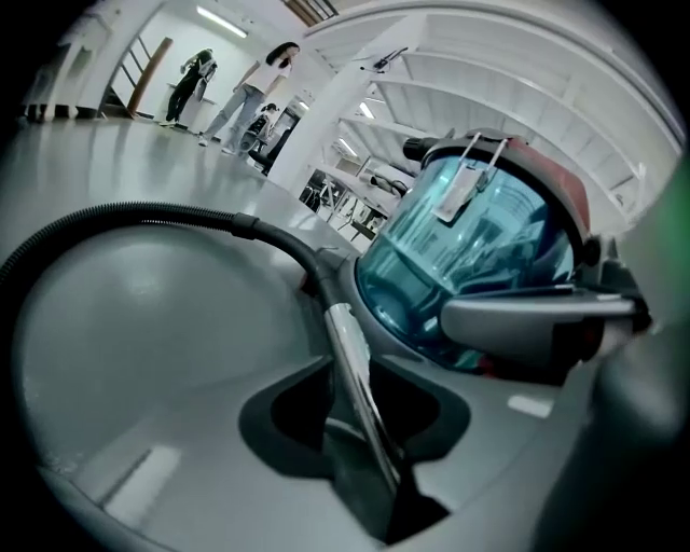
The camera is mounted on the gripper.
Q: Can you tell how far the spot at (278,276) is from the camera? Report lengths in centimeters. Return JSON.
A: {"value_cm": 29.4}
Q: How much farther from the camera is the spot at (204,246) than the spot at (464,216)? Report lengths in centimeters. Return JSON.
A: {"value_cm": 8.9}
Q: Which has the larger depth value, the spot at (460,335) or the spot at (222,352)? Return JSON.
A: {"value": "spot at (222,352)"}
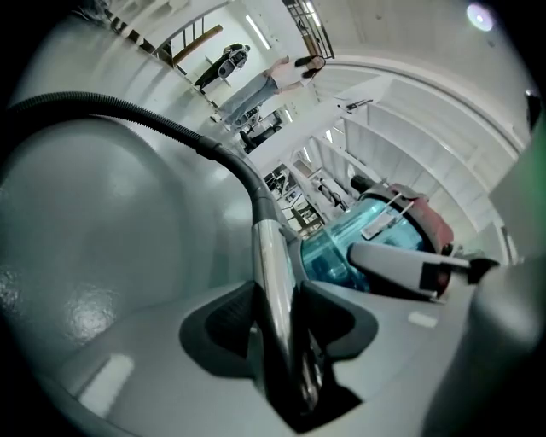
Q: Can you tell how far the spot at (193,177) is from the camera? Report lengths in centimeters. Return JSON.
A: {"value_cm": 27.2}
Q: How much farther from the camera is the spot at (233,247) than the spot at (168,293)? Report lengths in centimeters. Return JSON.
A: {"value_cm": 15.0}
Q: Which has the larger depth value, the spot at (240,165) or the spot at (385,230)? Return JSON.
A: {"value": "spot at (240,165)"}
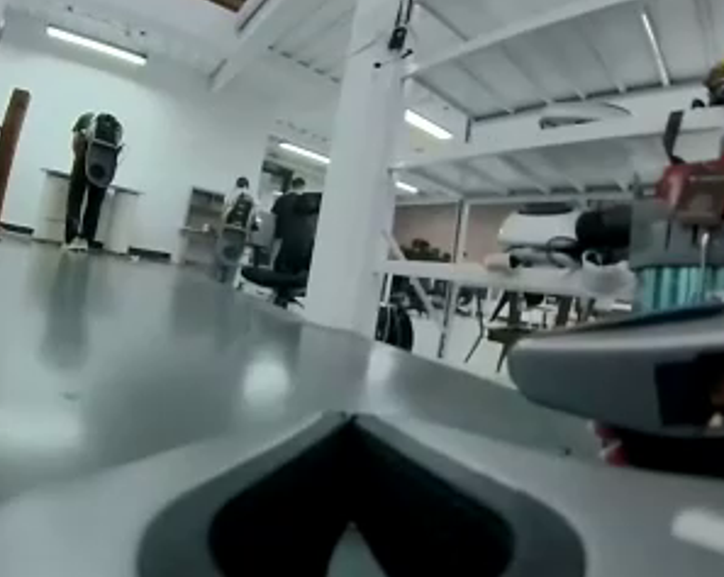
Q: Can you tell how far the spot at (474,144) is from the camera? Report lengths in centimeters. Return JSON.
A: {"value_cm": 110.5}
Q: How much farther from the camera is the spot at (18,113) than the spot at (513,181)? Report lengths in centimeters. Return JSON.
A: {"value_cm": 69.2}
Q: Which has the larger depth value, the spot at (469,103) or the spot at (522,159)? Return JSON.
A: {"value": "spot at (469,103)"}
